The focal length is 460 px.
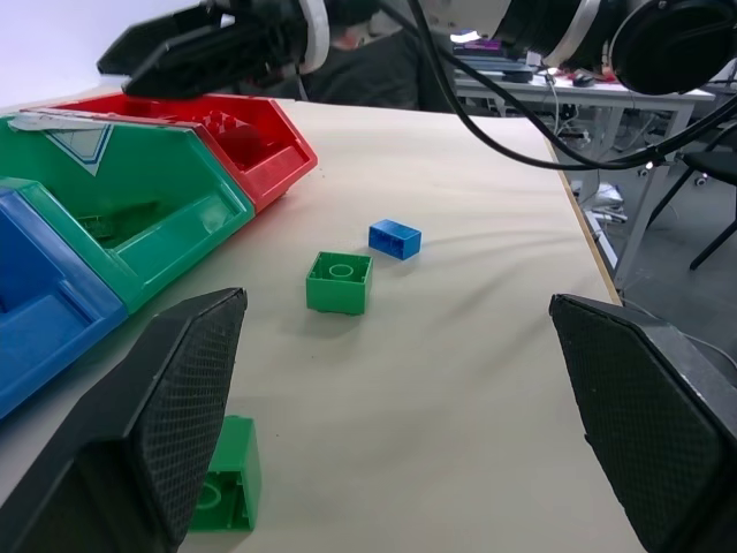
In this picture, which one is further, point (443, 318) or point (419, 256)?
point (419, 256)

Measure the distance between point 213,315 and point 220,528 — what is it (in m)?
0.10

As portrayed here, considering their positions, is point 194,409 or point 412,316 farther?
point 412,316

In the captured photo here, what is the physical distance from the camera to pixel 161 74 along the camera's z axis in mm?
246

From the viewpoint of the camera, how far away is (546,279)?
0.965ft

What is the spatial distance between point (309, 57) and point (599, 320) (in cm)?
24.1

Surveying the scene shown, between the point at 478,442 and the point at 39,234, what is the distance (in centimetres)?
19.6

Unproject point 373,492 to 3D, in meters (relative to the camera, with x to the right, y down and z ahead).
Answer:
(0.002, 0.075, 0.159)

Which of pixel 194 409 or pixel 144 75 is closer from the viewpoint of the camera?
pixel 194 409

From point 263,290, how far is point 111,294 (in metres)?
0.09

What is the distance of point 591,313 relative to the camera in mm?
87

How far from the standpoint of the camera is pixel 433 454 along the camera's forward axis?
0.17 meters

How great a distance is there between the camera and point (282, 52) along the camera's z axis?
0.26 m

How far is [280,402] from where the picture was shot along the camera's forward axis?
0.637 ft

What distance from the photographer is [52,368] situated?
0.546 feet

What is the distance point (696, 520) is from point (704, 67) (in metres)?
0.29

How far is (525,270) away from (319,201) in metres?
0.19

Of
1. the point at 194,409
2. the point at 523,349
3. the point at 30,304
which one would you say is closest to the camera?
the point at 194,409

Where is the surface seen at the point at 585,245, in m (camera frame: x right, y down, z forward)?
(0.164, -0.024, 0.339)

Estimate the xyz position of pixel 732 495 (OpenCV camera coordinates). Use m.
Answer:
(0.047, 0.028, 0.057)

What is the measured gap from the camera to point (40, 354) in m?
0.17

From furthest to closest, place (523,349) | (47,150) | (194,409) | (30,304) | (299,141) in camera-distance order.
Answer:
1. (299,141)
2. (47,150)
3. (523,349)
4. (30,304)
5. (194,409)

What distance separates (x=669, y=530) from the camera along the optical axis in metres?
0.06
